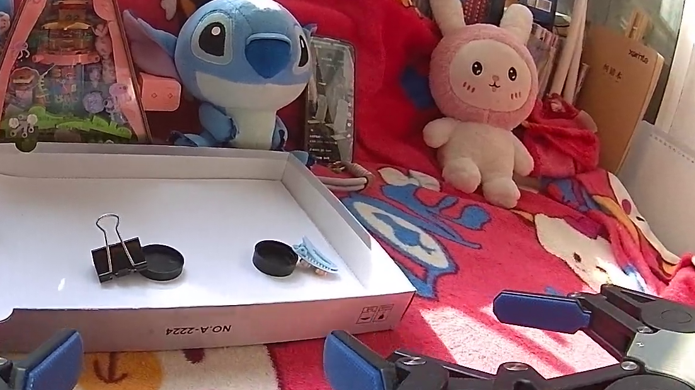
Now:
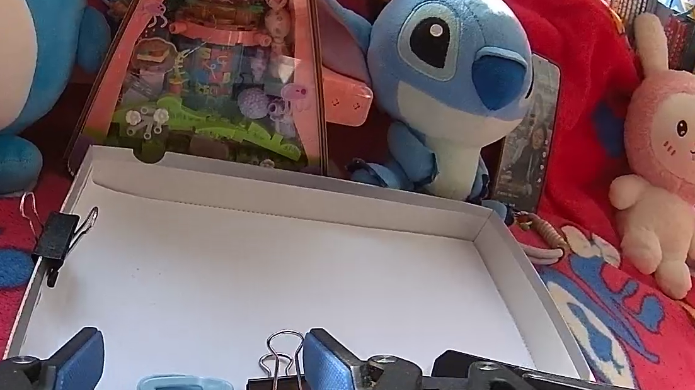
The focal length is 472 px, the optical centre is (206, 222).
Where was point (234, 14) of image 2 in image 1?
[73, 44]
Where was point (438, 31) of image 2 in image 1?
[216, 31]
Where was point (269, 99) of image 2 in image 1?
[103, 98]
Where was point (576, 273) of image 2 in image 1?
[388, 196]
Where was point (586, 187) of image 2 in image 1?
[402, 137]
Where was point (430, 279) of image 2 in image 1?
[239, 203]
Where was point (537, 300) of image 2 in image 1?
[326, 203]
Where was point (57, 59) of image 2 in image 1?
out of view
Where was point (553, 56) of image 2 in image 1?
[345, 37]
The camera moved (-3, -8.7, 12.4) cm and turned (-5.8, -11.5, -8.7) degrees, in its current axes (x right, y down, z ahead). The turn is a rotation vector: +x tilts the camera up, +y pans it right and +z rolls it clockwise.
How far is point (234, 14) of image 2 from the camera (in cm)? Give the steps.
In image 1: (73, 44)
Lens distortion: too large to triangulate
Depth ≈ 27.3 cm
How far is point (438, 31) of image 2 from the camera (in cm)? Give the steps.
In image 1: (216, 31)
Lens distortion: too large to triangulate
Depth ≈ 26.6 cm
